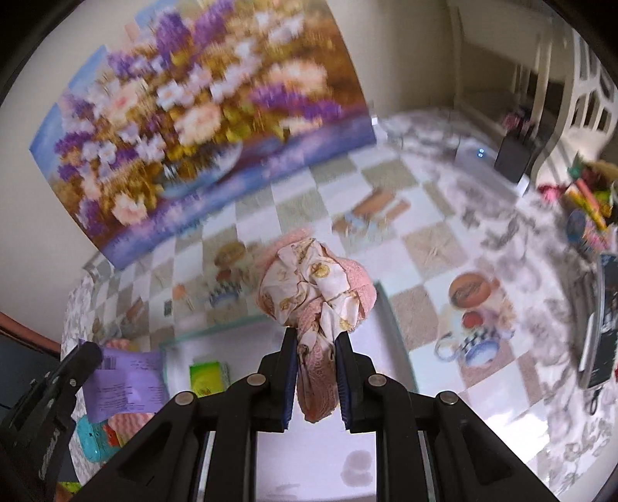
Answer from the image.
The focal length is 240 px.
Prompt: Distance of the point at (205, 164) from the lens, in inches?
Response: 12.4 in

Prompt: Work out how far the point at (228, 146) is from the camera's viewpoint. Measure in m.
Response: 0.305 m

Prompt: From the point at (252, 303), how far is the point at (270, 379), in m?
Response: 0.212 m

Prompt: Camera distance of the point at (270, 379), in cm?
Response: 7.8 cm

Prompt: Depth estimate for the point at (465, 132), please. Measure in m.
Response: 0.305 m

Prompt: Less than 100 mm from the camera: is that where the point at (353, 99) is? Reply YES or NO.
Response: NO

